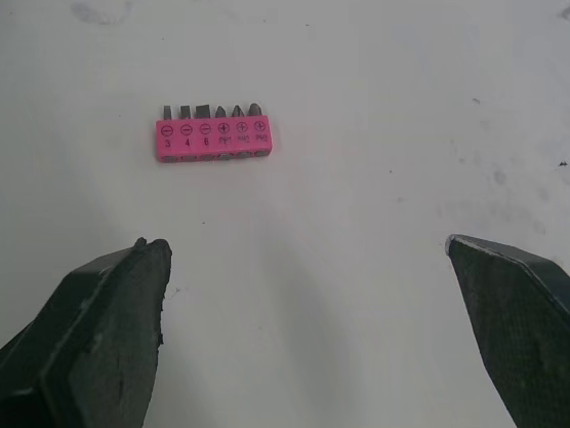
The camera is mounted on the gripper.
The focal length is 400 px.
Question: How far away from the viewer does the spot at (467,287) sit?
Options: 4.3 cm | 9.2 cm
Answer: 9.2 cm

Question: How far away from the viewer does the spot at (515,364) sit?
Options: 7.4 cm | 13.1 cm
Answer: 7.4 cm

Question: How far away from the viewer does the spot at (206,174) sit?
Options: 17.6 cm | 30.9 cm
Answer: 17.6 cm

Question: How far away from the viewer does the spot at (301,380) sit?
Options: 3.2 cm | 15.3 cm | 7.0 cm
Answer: 15.3 cm

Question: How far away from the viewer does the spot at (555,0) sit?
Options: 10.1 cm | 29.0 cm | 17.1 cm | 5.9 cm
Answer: 29.0 cm

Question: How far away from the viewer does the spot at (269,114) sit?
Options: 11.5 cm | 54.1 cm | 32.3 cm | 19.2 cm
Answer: 19.2 cm

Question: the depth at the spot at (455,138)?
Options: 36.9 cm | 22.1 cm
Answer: 22.1 cm

